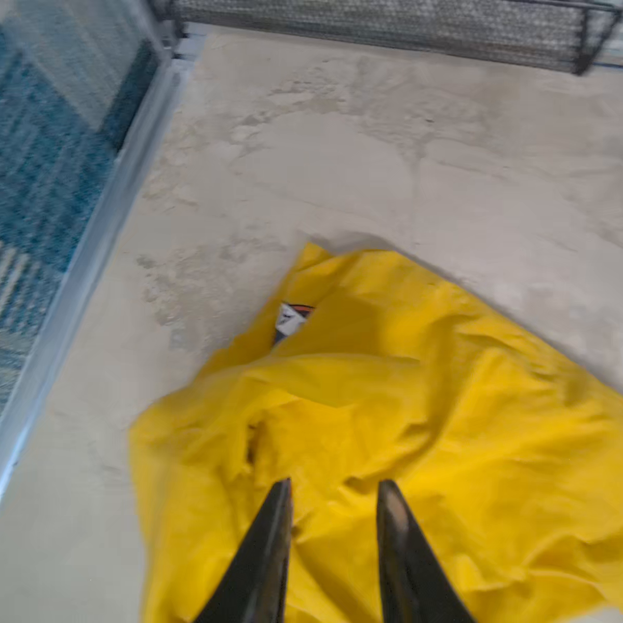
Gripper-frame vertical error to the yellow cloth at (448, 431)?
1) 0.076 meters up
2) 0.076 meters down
2) 0.076 meters down
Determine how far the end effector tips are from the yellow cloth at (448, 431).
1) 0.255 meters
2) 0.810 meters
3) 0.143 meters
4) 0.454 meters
3) 0.143 meters
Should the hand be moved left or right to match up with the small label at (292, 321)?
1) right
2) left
2) left
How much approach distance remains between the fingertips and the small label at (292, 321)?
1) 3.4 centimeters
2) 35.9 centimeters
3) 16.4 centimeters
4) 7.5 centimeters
3) 16.4 centimeters
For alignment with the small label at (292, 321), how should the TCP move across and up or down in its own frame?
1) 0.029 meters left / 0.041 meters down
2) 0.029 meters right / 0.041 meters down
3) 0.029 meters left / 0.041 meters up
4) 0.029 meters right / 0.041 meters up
1) 0.029 meters left / 0.041 meters down
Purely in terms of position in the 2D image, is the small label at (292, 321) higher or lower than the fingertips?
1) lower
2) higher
2) higher
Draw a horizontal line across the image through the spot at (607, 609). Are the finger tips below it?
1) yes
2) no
2) no
